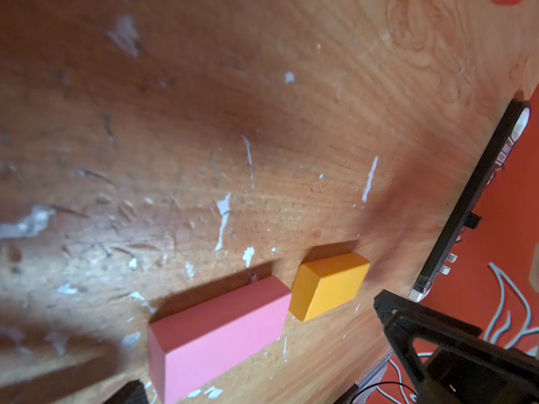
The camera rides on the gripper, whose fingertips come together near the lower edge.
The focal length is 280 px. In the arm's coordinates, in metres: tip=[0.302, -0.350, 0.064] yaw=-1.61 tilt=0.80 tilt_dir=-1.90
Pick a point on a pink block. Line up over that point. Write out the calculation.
Pink block: at (218, 337)
Where the gripper would land: (233, 342)
Error right in the image ≈ -0.005 m
Error up in the image ≈ 0.008 m
Image right, in the arm's axes = (cos(yaw), sin(yaw)) = (cos(-1.61), sin(-1.61)) = (-0.039, -0.999)
Image up, in the arm's axes = (-sin(yaw), cos(yaw)) = (0.999, -0.039)
Move = error right × image right + error up × image up = -0.005 × (-0.039, -0.999) + 0.008 × (0.999, -0.039) = (0.008, 0.005) m
New position = tip + move = (0.302, -0.350) + (0.008, 0.005) = (0.310, -0.345) m
Distance to move = √(0.008² + 0.005²) = 0.009 m
Lined up to begin with (within 0.02 m)? 0.009 < 0.02, so yes
